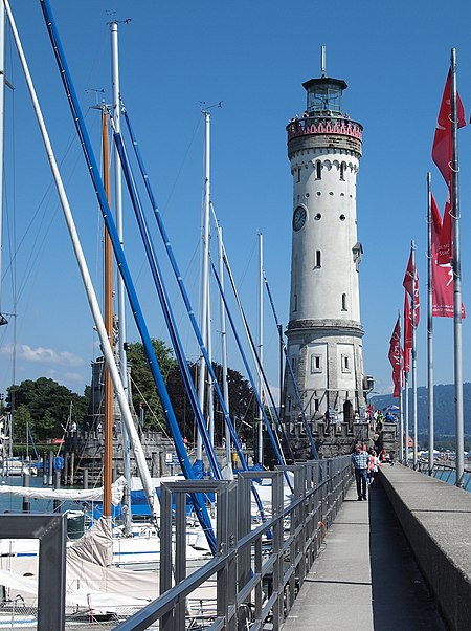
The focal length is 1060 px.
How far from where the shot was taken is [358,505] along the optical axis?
32.0 meters

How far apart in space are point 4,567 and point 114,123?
60.6ft

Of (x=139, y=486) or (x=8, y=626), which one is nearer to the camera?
(x=8, y=626)

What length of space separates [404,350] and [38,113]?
38.6 m

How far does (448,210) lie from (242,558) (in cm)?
2001

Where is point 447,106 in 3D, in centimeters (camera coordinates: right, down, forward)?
(562, -554, 2819)

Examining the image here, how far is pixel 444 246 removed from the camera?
93.6 feet

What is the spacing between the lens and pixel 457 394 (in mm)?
26812

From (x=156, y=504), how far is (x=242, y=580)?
15.5 m

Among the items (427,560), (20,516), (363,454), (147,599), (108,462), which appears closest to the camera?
(20,516)

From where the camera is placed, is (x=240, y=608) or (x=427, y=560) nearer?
(x=240, y=608)

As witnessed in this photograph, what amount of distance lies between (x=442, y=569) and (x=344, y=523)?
15540mm

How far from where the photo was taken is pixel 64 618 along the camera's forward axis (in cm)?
365

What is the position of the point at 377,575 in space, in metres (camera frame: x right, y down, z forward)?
(2.10, 3.85, 15.73)

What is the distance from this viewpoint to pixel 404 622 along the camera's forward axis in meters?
11.9

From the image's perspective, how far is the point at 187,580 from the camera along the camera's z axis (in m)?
6.30

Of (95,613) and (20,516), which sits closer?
(20,516)

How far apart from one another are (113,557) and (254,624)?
12.6m

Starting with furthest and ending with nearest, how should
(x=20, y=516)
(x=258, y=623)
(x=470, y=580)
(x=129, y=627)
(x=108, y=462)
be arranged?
(x=108, y=462) > (x=258, y=623) > (x=470, y=580) > (x=129, y=627) > (x=20, y=516)

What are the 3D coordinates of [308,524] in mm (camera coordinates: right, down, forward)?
(1124, 3226, 16422)

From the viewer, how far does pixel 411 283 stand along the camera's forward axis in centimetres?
5112

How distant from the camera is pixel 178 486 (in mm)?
6547

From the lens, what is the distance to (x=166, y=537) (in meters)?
6.45
